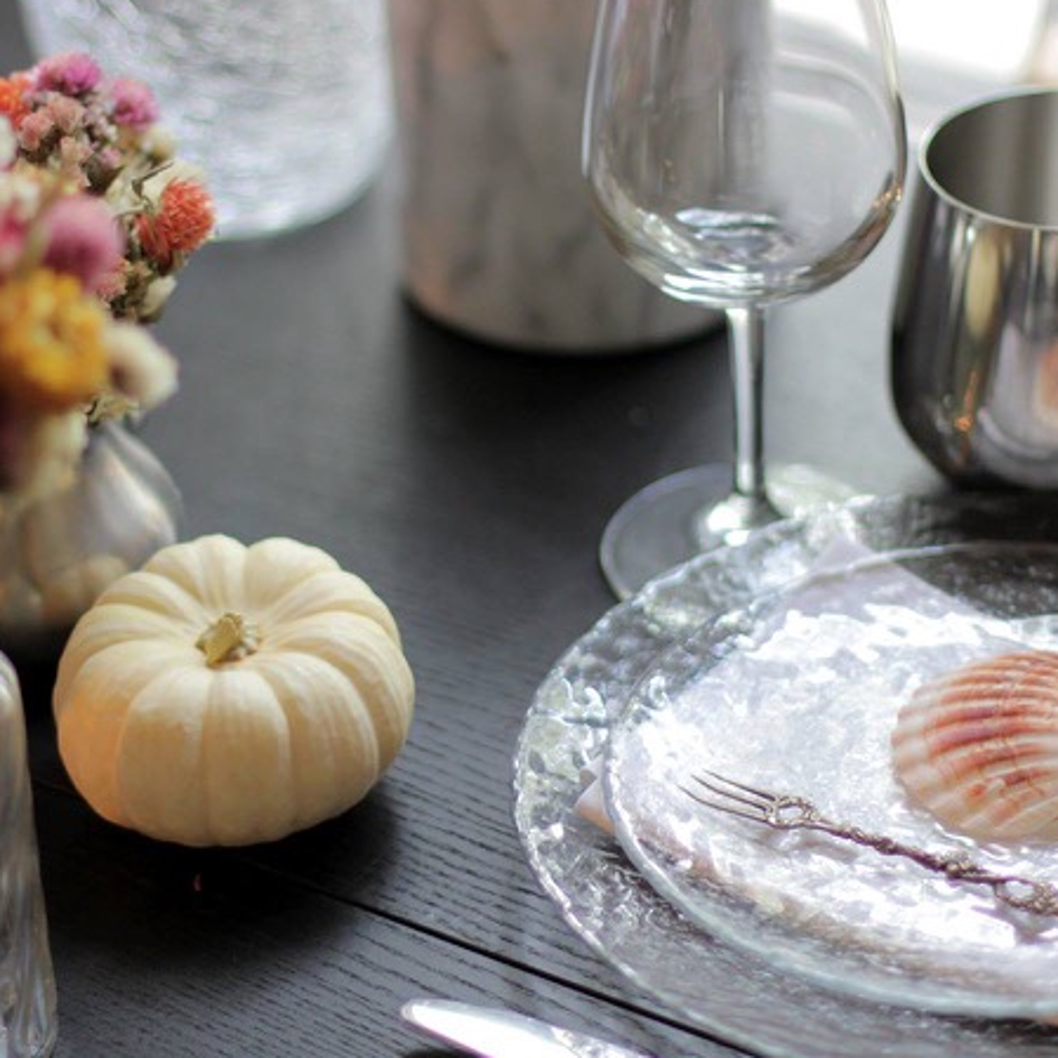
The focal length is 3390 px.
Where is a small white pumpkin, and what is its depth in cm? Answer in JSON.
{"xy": [232, 691], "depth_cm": 92.0}
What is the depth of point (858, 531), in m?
1.04
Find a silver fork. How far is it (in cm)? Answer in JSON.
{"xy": [943, 865], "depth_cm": 88.8}
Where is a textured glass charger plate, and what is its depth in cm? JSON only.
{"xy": [778, 990], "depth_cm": 86.8}
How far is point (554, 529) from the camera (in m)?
1.08
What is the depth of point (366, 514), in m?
1.09
